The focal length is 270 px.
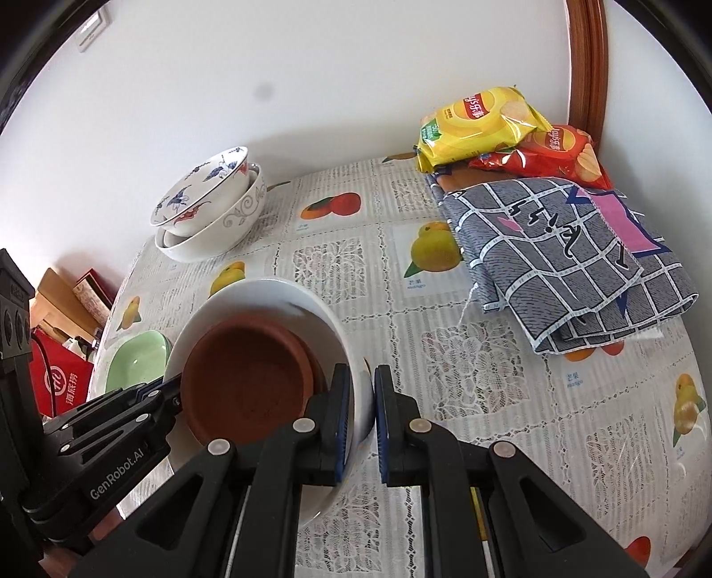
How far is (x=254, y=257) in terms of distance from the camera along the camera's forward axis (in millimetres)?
327

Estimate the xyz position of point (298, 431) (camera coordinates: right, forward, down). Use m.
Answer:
(-0.019, 0.074, 0.038)

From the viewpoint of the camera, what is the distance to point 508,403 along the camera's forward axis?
0.178 metres

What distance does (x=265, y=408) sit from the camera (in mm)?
123

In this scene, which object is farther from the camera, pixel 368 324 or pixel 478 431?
pixel 368 324

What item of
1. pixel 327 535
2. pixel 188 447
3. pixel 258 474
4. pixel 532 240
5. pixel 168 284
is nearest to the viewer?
pixel 258 474

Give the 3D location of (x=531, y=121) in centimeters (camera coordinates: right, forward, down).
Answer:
(19.7, 22.0, -21.1)

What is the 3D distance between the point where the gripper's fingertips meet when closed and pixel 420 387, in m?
0.092

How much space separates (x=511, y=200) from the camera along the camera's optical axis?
23.3 centimetres

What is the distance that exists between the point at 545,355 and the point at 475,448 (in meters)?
0.166

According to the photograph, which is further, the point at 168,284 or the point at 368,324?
the point at 168,284

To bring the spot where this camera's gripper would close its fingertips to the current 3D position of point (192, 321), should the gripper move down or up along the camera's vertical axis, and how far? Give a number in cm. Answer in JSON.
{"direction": "up", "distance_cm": 2.6}

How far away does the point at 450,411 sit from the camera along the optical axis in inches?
7.39

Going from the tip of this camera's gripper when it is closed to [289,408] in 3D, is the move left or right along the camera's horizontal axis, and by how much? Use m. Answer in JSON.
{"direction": "left", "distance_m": 0.035}

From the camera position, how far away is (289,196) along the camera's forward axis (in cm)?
40.1

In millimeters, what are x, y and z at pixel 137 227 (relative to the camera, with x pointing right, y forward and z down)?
(-526, 465, -178)

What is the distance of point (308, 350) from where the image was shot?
0.121m

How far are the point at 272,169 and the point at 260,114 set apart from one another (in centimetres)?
10.7

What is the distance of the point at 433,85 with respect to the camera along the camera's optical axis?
0.322 metres

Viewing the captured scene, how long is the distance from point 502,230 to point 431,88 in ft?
1.000

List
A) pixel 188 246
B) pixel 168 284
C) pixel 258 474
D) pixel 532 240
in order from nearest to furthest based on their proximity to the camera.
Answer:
pixel 258 474 → pixel 532 240 → pixel 188 246 → pixel 168 284

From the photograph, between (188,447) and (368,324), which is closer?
(188,447)

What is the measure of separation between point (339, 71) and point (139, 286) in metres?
0.502

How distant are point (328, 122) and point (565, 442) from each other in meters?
0.503

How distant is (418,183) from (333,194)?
0.121 m

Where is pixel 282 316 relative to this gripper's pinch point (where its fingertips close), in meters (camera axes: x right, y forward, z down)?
(-0.041, 0.006, -0.030)

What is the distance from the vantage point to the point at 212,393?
0.396 feet
